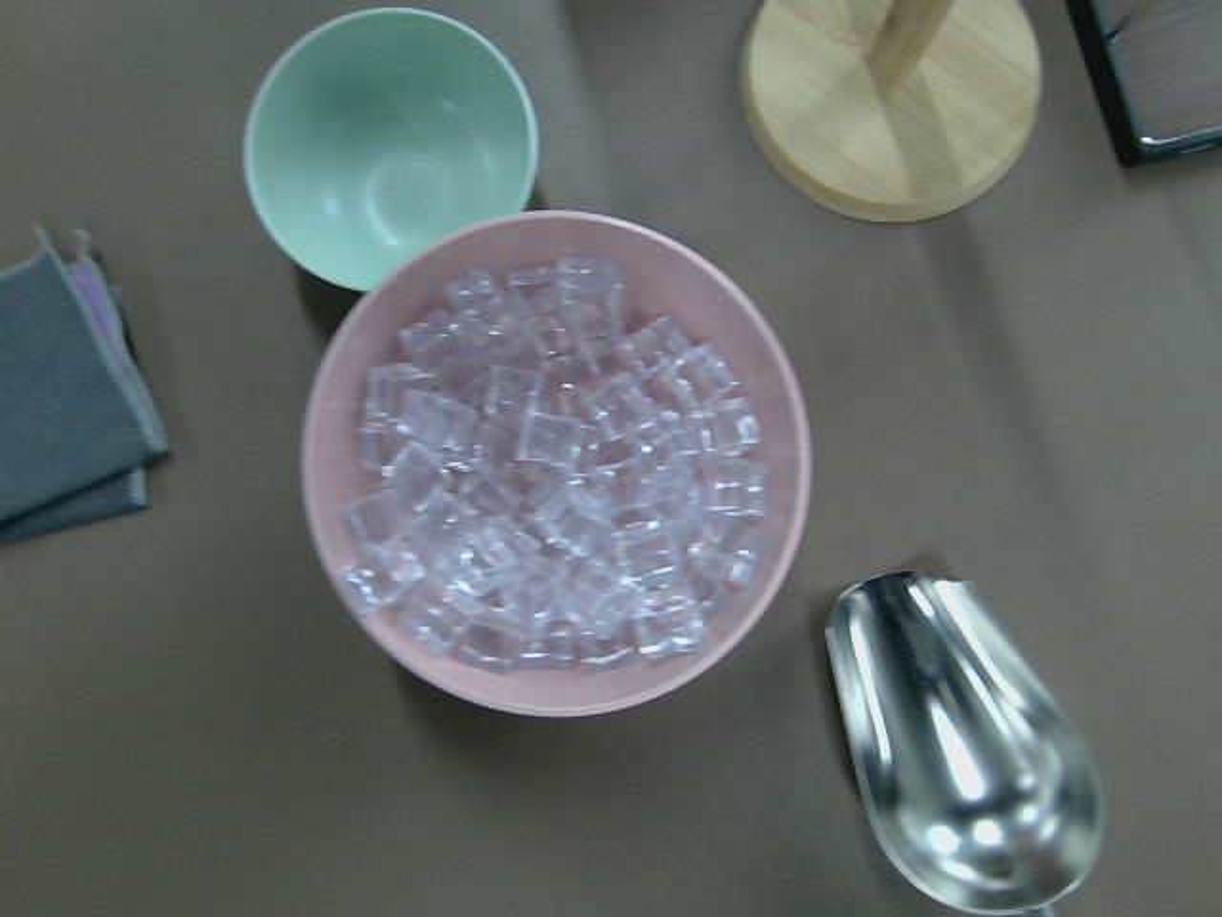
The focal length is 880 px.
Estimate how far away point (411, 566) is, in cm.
37.0
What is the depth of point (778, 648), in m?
0.424
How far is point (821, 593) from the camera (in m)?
0.426
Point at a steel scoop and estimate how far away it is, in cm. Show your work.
Location: (978, 778)
Edges: (857, 774), (1061, 711)
Apparent span = sqrt((1061 - 857)^2 + (774 - 711)^2) = 214 px
Actual span ≈ 9.4 cm
Depth = focal length * actual span / apparent span = 880 * 9.4 / 214 = 38.7 cm
